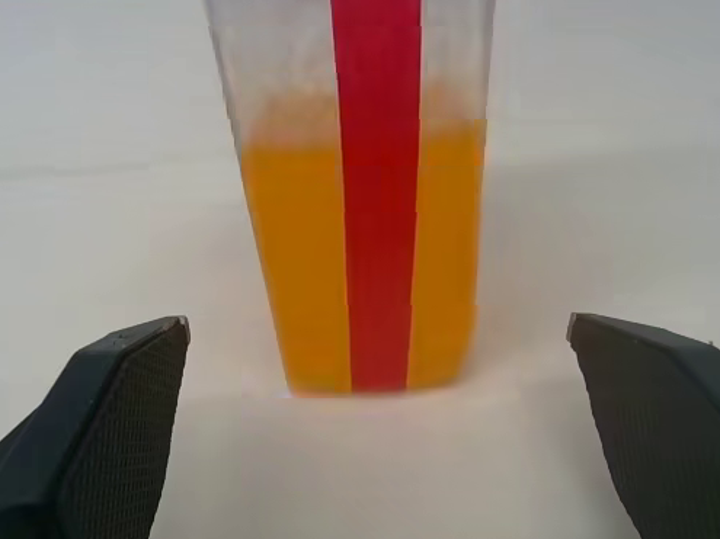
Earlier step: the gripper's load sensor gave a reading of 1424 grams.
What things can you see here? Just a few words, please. Clear container of liquid, two dark gripper fingers, pale surface
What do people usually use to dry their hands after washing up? A towel
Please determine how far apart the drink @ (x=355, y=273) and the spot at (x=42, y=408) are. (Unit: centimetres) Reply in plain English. Approximately 6.0 cm.
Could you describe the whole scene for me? A clear, tapered container stands on a pale, plain surface, partly filled with coloured liquid and marked with a vertical stripe. Two dark gripper fingers with textured inner faces reach in from the lower left and lower right, with the container between and beyond them.
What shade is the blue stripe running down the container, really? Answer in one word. Red
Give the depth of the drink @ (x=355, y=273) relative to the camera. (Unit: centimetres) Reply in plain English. That's 10.9 cm.
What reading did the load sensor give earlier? The load sensor read 1424 grams.
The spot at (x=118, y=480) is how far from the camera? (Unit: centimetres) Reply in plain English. Close to 6.8 cm.
